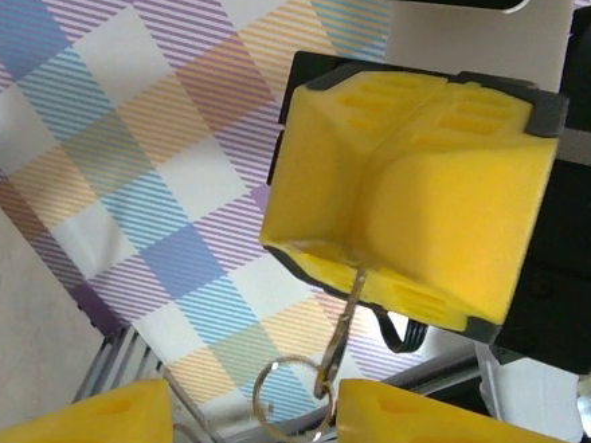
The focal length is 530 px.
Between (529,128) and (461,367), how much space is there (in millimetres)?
706

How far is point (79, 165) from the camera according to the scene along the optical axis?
25.80 inches

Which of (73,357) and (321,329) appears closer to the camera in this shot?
(73,357)

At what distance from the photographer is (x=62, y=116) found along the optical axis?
0.63 m

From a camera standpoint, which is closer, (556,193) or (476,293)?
(476,293)

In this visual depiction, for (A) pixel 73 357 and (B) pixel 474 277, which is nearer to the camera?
(B) pixel 474 277

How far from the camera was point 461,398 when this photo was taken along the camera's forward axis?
0.72 metres

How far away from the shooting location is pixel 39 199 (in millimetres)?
671

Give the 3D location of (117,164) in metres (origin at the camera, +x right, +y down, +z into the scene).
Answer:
(-0.228, -0.073, 0.657)

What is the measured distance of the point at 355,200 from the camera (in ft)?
0.27

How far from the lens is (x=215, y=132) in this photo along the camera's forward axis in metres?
0.65

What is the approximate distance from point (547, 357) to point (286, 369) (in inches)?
26.72

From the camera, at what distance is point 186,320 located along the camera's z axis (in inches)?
29.57

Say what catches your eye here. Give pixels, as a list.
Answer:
- small wire ring (284,395)
- key (345,320)

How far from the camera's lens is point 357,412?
0.08 m

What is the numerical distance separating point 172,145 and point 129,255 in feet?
0.56

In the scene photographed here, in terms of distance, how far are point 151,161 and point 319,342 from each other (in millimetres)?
352

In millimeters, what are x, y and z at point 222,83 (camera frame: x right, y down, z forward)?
(-88, -165, 623)
